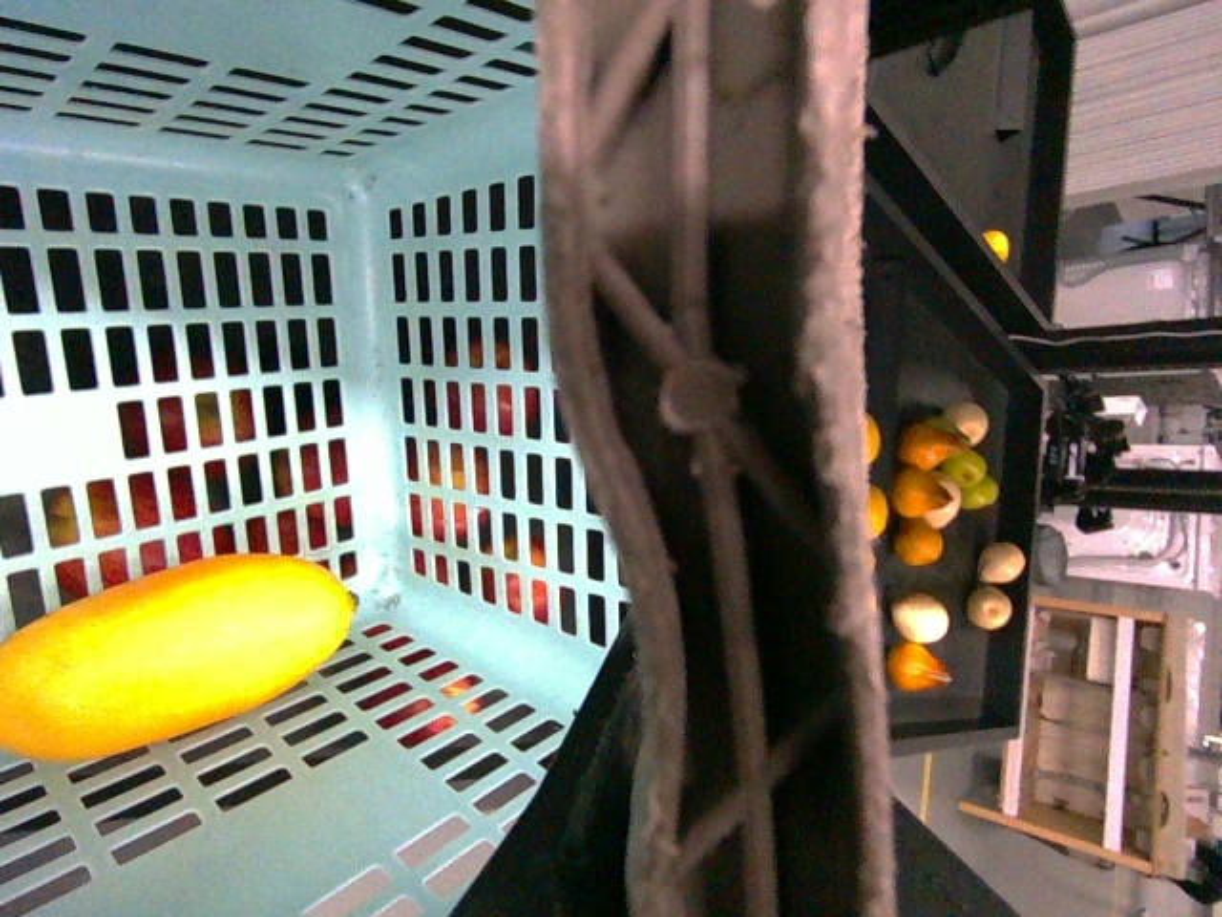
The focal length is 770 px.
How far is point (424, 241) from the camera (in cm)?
31.1
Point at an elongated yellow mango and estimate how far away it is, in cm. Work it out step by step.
Location: (167, 654)
Opposite edges: (146, 578), (196, 729)
Span in the image = sqrt((196 - 146)**2 + (729 - 578)**2) = 159 px
Physical span ~ 5.6 cm
Depth = focal length * physical span / span in the image = 770 * 5.6 / 159 = 27.1 cm
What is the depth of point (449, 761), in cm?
27.3
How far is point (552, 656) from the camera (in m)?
0.315
